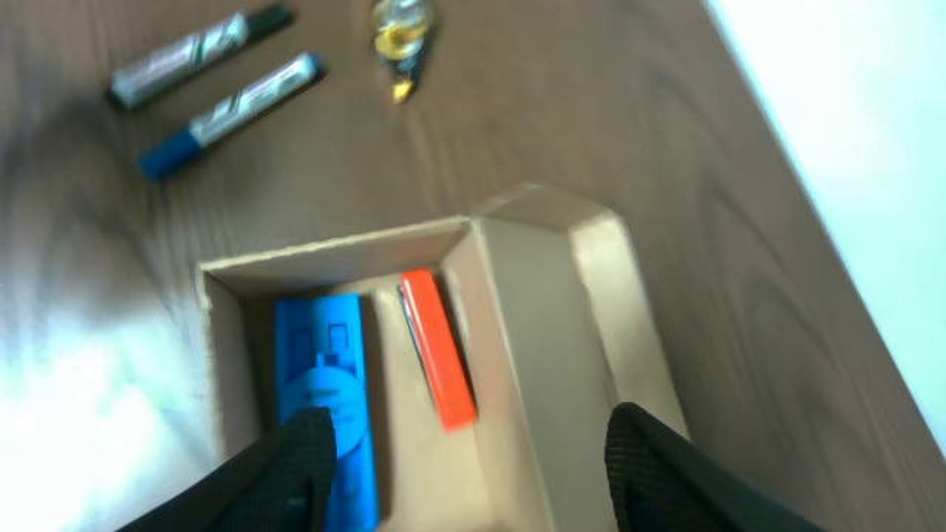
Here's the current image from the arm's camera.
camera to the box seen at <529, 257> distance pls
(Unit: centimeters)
Looks like 29.4cm.
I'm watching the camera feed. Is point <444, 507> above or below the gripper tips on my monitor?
Point <444, 507> appears below the gripper tips in the image.
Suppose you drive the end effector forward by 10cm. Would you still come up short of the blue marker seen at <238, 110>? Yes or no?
Yes.
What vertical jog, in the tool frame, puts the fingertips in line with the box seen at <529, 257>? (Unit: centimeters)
Go 4.7cm down.
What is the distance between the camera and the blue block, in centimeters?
Around 29.6cm.
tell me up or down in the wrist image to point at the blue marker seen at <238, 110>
Up from the camera's view.
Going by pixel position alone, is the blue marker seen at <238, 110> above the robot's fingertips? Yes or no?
Yes.
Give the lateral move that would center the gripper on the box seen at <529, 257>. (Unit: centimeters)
Probably 3.6cm to the right.
